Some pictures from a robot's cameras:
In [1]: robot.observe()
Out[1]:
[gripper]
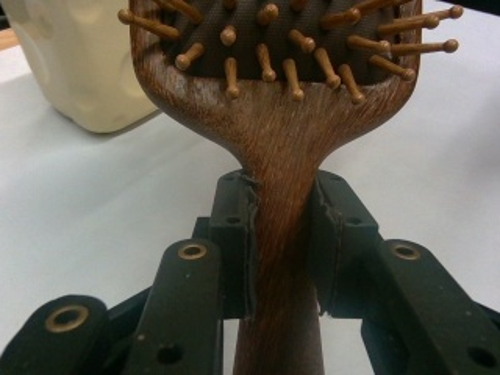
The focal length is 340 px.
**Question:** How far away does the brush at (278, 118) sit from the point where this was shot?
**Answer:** Somewhere near 79 mm.

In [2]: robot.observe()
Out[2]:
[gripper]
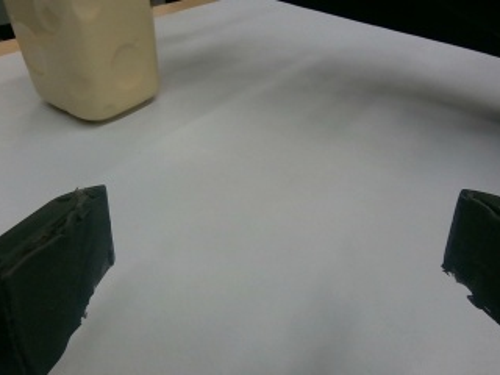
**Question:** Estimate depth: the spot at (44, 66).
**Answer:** Maybe 251 mm.

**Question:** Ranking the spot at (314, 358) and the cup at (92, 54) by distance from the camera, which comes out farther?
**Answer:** Farther: the cup at (92, 54)

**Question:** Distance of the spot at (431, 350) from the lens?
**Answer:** About 157 mm.

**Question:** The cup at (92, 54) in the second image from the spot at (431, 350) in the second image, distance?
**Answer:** That's roughly 268 mm.

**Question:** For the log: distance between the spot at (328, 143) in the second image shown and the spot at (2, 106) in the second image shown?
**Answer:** About 275 mm apart.

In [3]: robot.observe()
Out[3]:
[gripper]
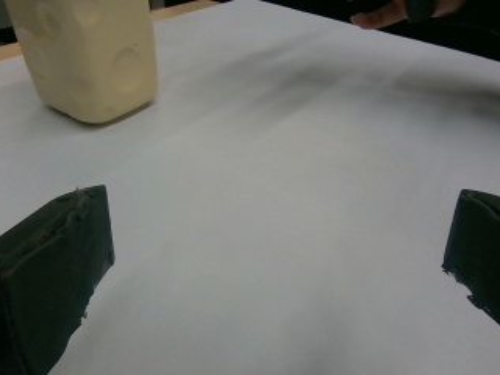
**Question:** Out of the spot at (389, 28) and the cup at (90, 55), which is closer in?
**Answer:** That's the cup at (90, 55).

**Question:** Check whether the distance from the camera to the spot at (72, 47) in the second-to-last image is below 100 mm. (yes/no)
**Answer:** no

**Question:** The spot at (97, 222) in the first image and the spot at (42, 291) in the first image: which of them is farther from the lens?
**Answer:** I think the spot at (97, 222) in the first image.

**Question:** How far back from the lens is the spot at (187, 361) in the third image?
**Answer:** Roughly 148 mm.

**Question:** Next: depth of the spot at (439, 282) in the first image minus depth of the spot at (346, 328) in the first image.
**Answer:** Just about -97 mm.

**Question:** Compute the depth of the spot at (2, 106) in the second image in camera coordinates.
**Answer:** The camera is 281 mm from the spot at (2, 106) in the second image.

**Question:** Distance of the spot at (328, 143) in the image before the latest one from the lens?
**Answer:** The depth is 281 mm.

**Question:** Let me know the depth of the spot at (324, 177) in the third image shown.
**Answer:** It's about 253 mm away.

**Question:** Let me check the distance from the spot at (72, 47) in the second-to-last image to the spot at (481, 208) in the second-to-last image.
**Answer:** About 251 mm.

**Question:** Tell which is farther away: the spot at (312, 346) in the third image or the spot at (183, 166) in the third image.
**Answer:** Probably the spot at (183, 166) in the third image.

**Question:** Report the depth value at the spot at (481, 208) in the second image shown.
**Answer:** That's 74 mm.

